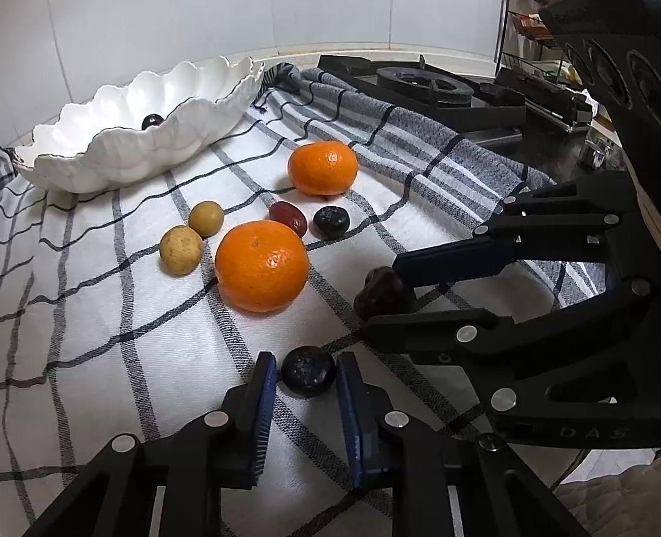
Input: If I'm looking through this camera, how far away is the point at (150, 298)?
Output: roughly 15 centimeters
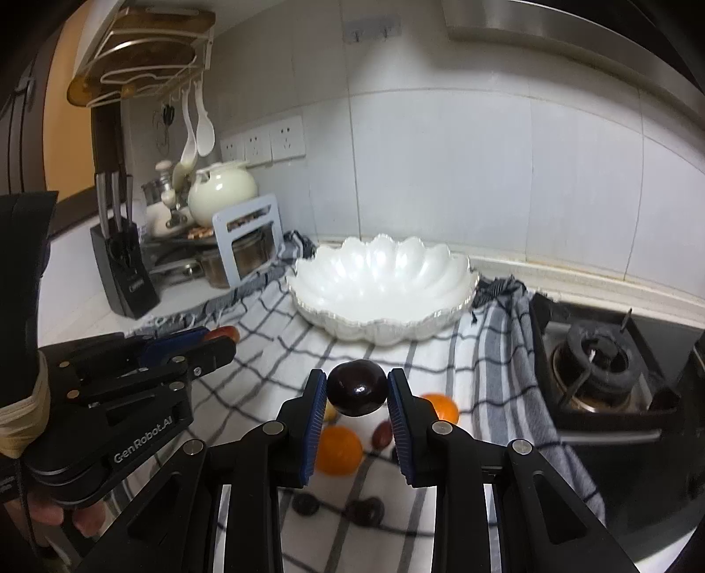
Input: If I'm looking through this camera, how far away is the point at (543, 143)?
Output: roughly 32 centimeters
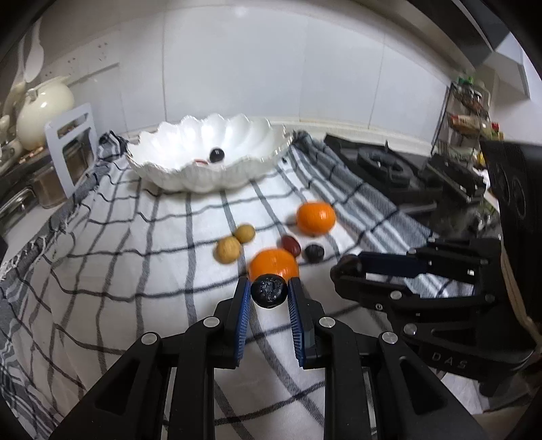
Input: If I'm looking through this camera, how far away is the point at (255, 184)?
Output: roughly 32 centimeters
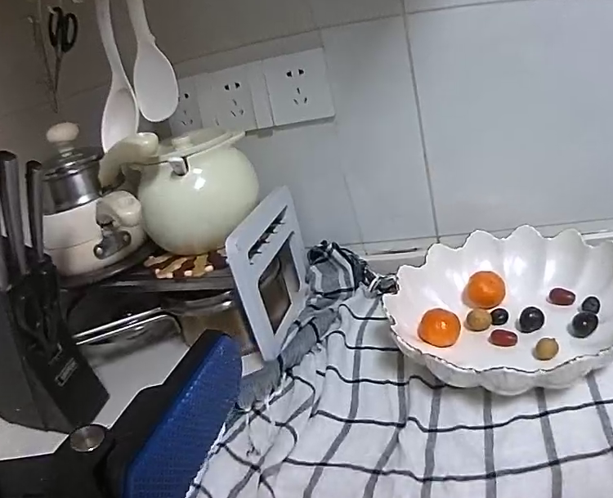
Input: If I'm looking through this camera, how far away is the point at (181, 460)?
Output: roughly 9 centimeters
